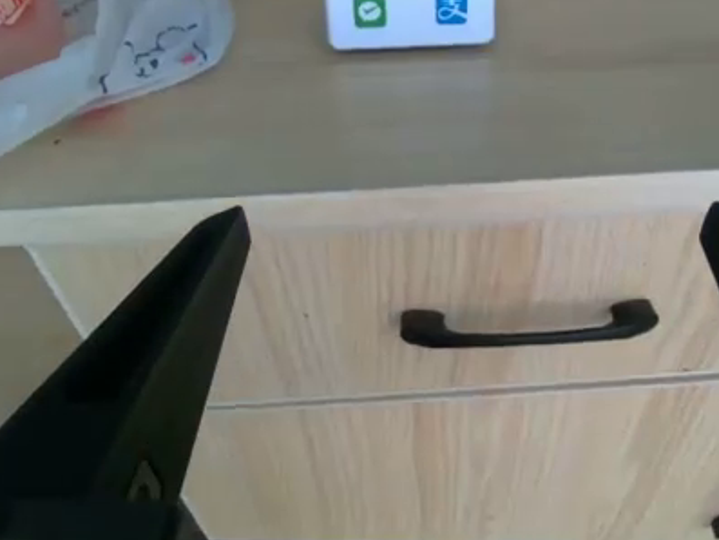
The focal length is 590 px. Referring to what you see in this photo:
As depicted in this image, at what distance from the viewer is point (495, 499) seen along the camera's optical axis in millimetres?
507

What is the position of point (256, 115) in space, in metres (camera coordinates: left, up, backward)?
(0.049, 0.076, -0.293)

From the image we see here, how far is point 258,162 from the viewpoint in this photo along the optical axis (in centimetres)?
26.8

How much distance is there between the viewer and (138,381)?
3.25 inches

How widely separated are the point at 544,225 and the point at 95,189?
0.197m

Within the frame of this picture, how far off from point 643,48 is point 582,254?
5.59 inches

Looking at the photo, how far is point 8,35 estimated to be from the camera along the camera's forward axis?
312 mm

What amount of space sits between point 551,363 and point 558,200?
5.51 inches

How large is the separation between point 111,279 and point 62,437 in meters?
0.230

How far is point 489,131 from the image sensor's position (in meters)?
0.274

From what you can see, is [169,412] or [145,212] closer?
[169,412]

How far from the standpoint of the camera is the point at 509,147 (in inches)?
10.42

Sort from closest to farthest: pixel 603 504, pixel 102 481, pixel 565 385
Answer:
pixel 102 481
pixel 565 385
pixel 603 504

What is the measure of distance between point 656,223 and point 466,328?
4.49 inches

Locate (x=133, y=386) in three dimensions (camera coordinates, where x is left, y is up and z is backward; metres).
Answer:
(0.029, -0.015, -0.081)

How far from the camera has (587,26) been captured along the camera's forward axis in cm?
34.9

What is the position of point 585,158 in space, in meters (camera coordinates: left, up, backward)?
(-0.103, 0.051, -0.256)

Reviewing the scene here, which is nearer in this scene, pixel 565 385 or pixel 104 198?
pixel 104 198

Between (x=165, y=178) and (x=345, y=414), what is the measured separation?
20.0 centimetres

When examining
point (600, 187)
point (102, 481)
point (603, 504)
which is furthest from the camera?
point (603, 504)

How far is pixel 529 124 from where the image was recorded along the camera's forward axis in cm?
27.7

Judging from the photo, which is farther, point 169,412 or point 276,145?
point 276,145

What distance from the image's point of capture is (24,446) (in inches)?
2.90
